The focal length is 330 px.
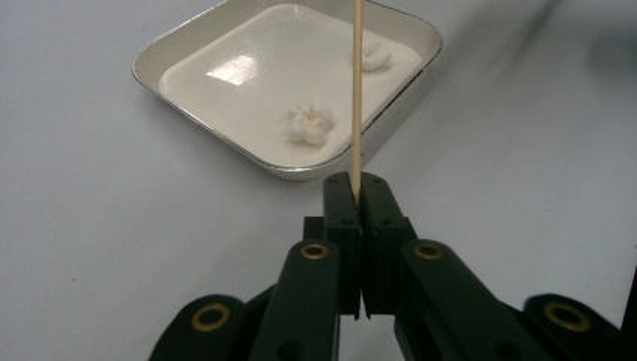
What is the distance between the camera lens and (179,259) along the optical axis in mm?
142

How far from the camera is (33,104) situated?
20.2 centimetres

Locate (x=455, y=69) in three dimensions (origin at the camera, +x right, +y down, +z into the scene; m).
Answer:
(0.090, -0.073, 0.213)

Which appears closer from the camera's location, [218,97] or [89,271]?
[89,271]

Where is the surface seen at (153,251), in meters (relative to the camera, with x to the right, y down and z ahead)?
(-0.073, 0.032, 0.144)

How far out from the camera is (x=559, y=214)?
150mm

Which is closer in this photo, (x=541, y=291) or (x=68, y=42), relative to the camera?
(x=541, y=291)

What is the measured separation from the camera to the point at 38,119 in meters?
0.195

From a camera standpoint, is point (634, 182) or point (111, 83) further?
point (111, 83)

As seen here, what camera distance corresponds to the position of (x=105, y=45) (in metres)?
0.237

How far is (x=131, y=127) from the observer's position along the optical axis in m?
0.189

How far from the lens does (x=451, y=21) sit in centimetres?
24.5

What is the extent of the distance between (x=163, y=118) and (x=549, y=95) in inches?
9.16

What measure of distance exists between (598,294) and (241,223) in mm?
152

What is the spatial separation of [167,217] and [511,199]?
0.539ft

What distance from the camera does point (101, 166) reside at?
173mm

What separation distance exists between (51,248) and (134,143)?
65 mm

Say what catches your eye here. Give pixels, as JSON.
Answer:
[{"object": "thin wooden skewer", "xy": [356, 91]}]
